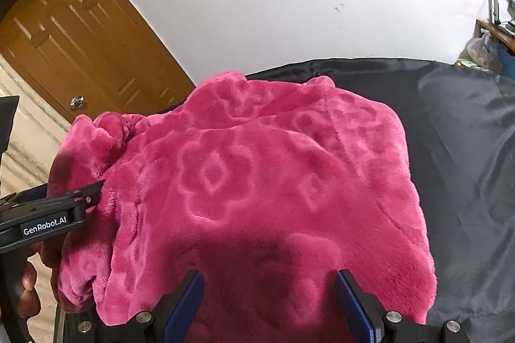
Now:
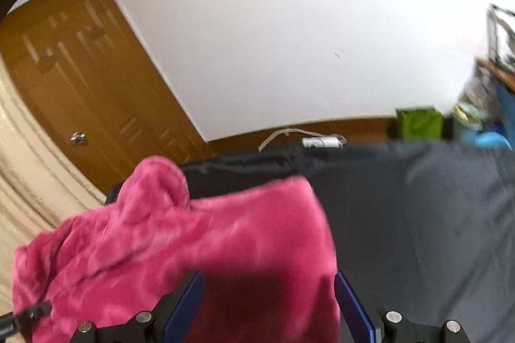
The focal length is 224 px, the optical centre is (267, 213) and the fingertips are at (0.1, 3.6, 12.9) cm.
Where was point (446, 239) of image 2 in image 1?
[459, 129]
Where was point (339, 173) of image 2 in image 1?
[357, 78]
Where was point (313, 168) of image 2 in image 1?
[333, 74]
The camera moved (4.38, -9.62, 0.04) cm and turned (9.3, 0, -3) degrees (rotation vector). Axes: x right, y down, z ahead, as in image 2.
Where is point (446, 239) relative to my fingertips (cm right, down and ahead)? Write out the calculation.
Match in image 1: (459, 129)
Lens distortion: too large to triangulate
Estimated depth ≈ 20.6 cm
Right of the camera ≈ 21.7 cm
Down from the camera ≈ 3.2 cm
From the fingertips = (right, down, depth) - fingertips = (21.7, 3.2, 20.6) - (0.1, 3.6, 12.9) = (21.6, -0.4, 7.7) cm
Is that point where the fingertips would close? no
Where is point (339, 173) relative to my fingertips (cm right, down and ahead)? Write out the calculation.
Match in image 1: (357, 78)
Lens distortion: too large to triangulate
Estimated depth ≈ 31.3 cm
Right of the camera ≈ 10.5 cm
Down from the camera ≈ -5.8 cm
From the fingertips = (right, down, depth) - fingertips = (10.5, -5.8, 31.3) - (0.1, 3.6, 12.9) = (10.4, -9.4, 18.4) cm
Is that point where the fingertips would close? no
